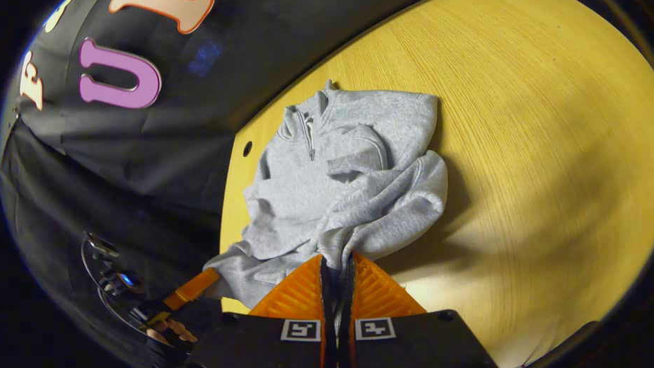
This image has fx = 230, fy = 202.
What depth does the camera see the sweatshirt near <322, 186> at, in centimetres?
34.8 cm
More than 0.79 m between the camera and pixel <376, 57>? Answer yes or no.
no
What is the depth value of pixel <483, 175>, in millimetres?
216 mm
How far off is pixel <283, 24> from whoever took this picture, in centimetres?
33.9 cm
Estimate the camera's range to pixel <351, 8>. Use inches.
12.3 in
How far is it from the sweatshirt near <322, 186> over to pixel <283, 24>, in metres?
0.370 m
